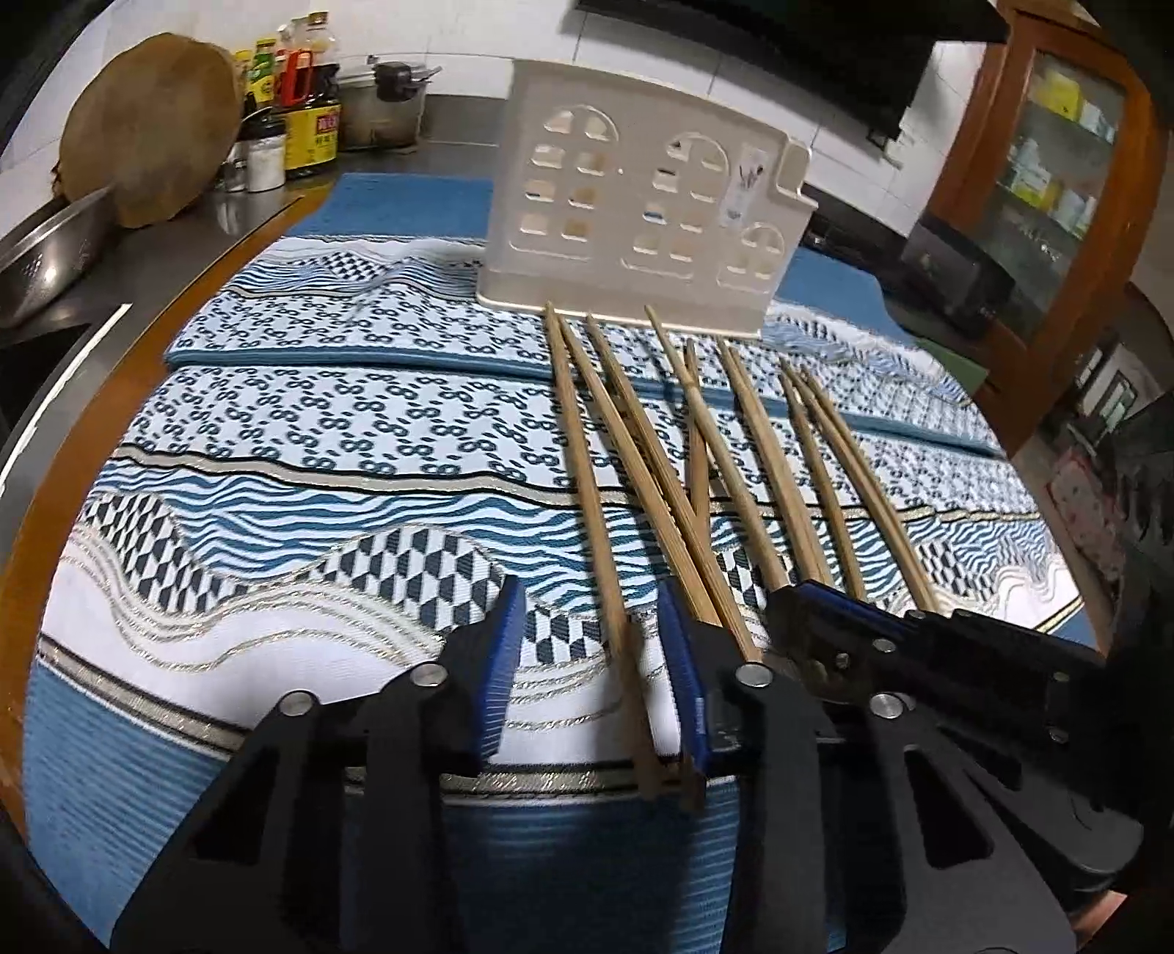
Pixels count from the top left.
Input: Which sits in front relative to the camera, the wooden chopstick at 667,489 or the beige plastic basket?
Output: Closer: the wooden chopstick
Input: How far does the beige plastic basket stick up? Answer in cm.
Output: It's 13.2 cm tall.
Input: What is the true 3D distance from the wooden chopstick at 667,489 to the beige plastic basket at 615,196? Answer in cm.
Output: Estimated: 15.1 cm.
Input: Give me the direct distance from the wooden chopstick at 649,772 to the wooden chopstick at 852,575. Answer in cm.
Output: approx 11.9 cm
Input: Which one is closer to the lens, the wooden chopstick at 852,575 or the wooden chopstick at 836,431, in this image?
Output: It's the wooden chopstick at 852,575.
